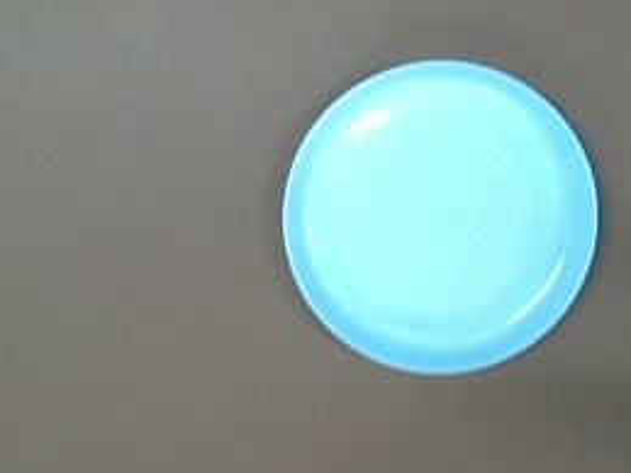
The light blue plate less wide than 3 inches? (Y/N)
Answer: N
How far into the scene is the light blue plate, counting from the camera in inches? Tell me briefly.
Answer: 22.6 inches or so.
